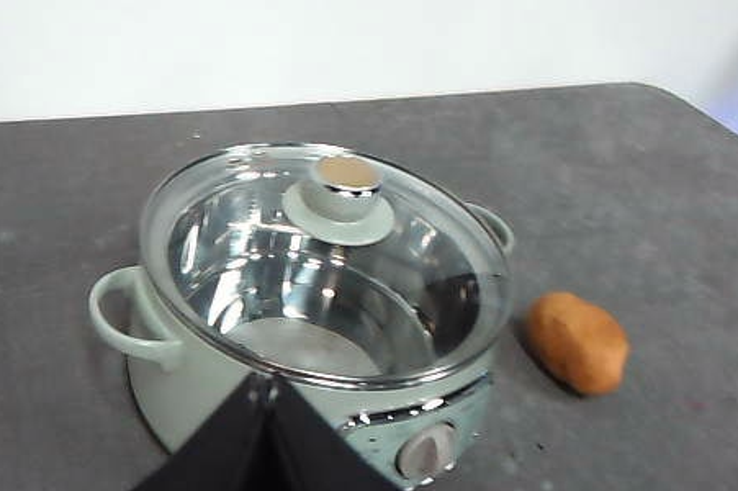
In the left-right direction, the lid at pixel (319, 262) is displaced from the claw by 0.04m to the right.
In the left-right direction, the knob at pixel (427, 454) is displaced from the claw by 0.09m to the right.
The gripper's remaining advance to be level with the knob at pixel (427, 454) is 0.24m.
Aiming the end effector at the knob at pixel (427, 454) requires, in the camera image, a move down.
